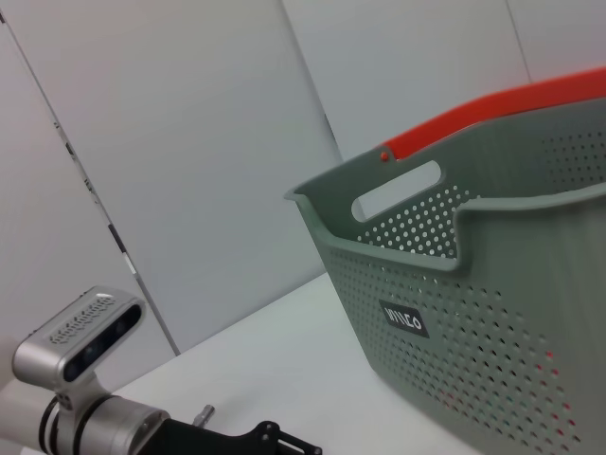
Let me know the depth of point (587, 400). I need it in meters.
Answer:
0.280
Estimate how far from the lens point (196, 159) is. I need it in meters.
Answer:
0.859
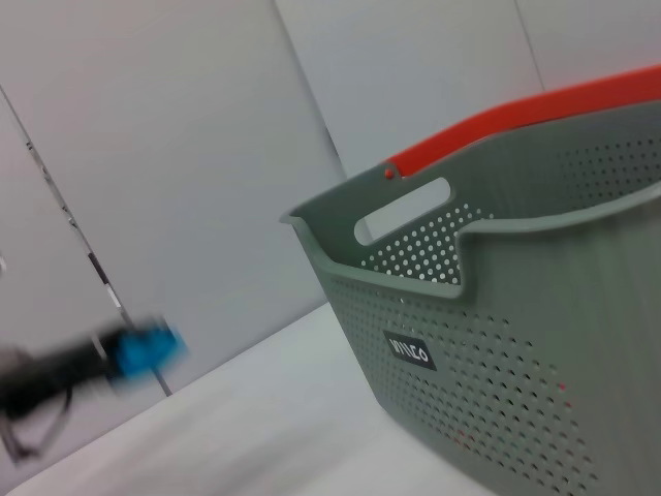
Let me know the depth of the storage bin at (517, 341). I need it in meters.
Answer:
0.298
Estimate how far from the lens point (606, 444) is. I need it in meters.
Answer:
0.285
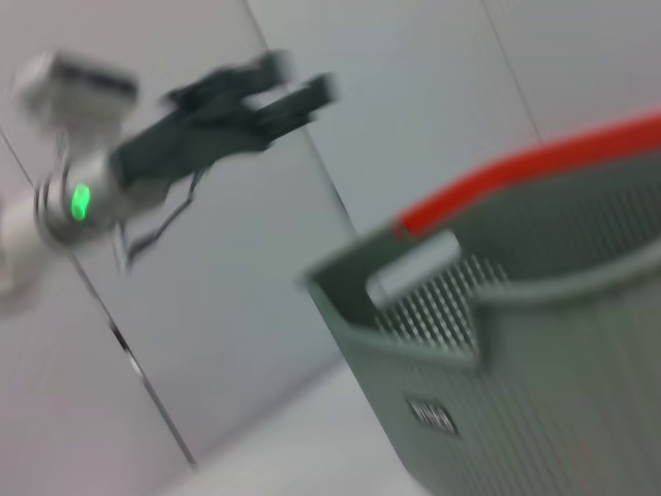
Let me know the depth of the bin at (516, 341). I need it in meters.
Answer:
0.289
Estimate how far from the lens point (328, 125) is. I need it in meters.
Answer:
0.884
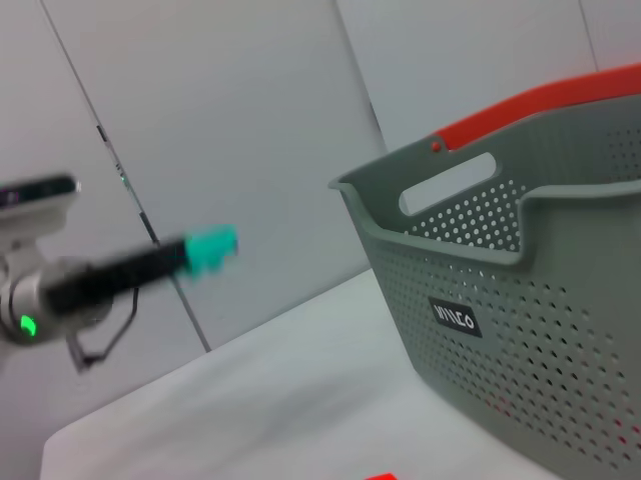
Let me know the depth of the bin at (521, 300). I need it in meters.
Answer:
0.326
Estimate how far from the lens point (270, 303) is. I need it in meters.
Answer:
0.909
